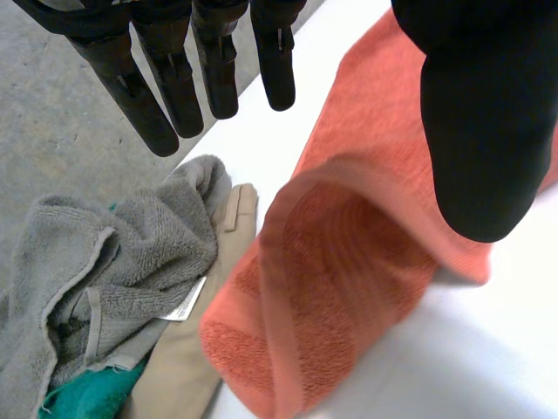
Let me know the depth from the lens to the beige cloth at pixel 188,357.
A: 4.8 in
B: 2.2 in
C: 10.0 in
C

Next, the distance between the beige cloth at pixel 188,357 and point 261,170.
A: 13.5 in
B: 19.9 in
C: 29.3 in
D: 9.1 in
D

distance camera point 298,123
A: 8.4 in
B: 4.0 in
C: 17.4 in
C

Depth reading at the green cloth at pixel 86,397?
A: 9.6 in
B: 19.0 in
A

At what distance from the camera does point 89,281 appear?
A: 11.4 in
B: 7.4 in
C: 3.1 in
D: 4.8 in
A

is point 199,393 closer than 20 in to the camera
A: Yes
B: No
A

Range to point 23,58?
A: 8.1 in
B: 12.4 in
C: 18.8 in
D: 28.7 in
C

